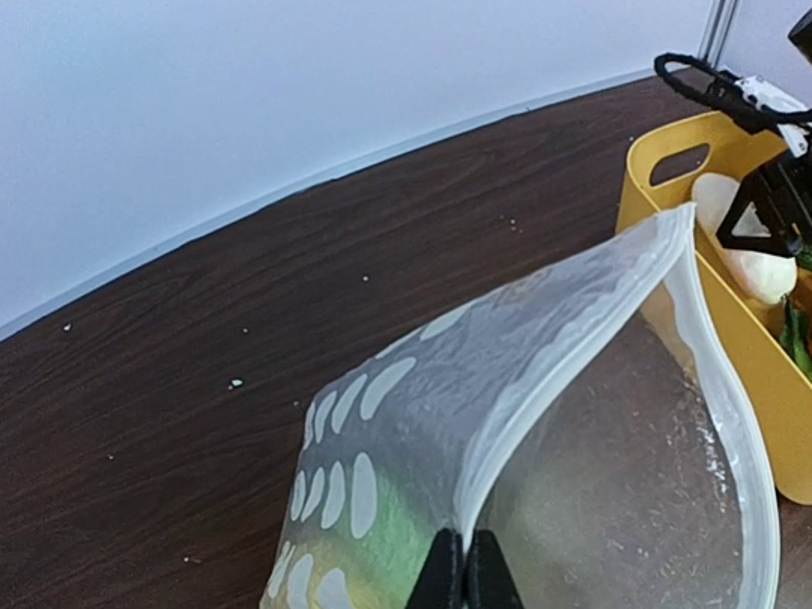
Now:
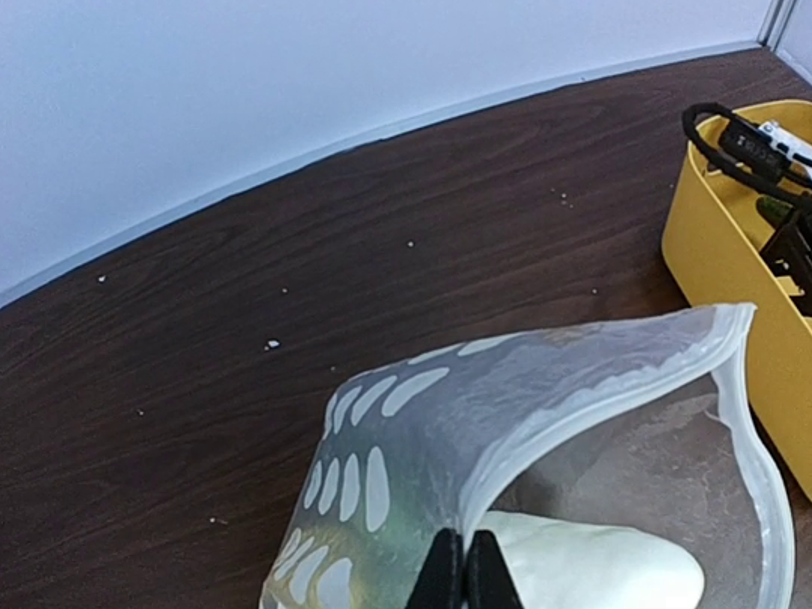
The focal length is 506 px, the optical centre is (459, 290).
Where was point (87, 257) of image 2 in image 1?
[52, 308]
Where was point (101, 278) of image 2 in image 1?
[66, 327]
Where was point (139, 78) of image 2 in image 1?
[96, 127]
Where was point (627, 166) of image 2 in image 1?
[574, 188]
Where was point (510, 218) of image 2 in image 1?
[462, 247]
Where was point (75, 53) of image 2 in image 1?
[35, 103]
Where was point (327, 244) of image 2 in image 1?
[284, 283]
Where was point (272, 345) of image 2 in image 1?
[236, 383]
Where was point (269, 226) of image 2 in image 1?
[228, 269]
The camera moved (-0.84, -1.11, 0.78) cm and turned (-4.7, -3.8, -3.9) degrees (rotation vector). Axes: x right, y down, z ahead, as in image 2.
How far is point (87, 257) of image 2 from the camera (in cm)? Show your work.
Same point in image 1: (52, 308)
Lens distortion: too large to triangulate
Depth ≈ 42.5 cm
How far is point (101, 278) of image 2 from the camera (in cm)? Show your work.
Same point in image 1: (66, 327)
Lens distortion: too large to triangulate
Depth ≈ 40.9 cm
